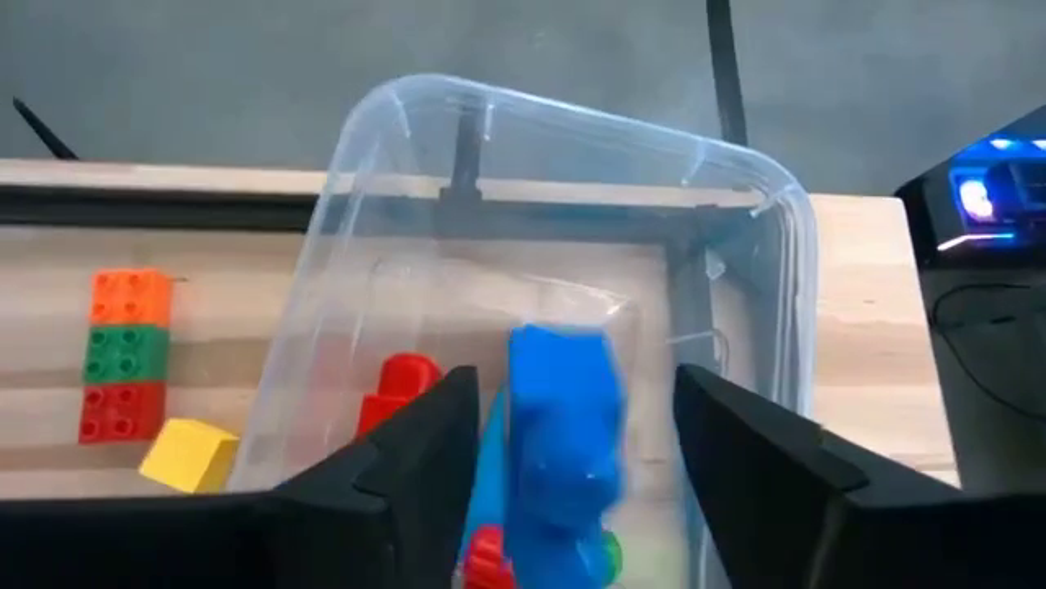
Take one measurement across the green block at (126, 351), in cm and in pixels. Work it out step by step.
Actual size ≈ 3.1 cm
Edge pixels: (126, 326), (126, 382)
Size in pixels = 382 − 326 = 56 px
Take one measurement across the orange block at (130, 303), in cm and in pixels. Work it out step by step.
Actual size ≈ 3.1 cm
Edge pixels: (130, 323), (132, 269)
Size in pixels = √((132 − 130)² + (323 − 269)²) = 54 px
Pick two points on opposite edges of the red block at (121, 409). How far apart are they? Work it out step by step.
Actual size ≈ 3.0 cm
Edge pixels: (120, 385), (123, 441)
Size in pixels = √((123 − 120)² + (441 − 385)²) = 56 px
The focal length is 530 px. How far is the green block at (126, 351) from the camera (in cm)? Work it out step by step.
Distance = focal length × actual size / size in pixels = 530 × 3.1 / 56 = 29.3 cm
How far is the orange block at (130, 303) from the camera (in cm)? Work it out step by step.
Distance = focal length × actual size / size in pixels = 530 × 3.1 / 54 = 30.4 cm
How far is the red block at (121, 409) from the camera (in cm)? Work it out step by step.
Distance = focal length × actual size / size in pixels = 530 × 3.0 / 56 = 28.4 cm
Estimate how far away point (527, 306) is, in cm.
34.7
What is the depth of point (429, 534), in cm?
7.1
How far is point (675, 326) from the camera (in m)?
0.354
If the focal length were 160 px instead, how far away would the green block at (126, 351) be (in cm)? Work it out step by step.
Distance = focal length × actual size / size in pixels = 160 × 3.1 / 56 = 8.9 cm
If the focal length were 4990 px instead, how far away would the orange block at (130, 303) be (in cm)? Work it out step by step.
Distance = focal length × actual size / size in pixels = 4990 × 3.1 / 54 = 286.5 cm
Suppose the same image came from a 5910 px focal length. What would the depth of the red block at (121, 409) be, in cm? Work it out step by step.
Distance = focal length × actual size / size in pixels = 5910 × 3.0 / 56 = 316.6 cm
